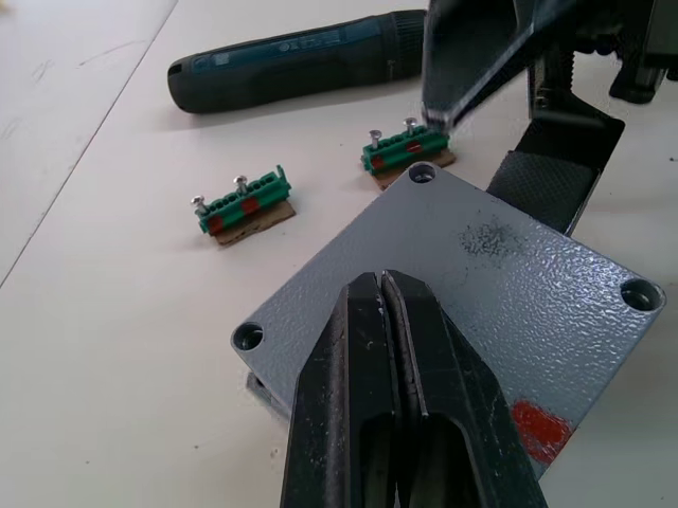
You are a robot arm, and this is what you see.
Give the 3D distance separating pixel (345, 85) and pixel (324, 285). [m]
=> 0.199 m
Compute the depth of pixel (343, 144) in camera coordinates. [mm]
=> 245 mm
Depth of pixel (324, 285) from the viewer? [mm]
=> 112 mm
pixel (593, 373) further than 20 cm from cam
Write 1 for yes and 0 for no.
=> 0
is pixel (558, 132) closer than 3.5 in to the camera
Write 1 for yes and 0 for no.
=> 0
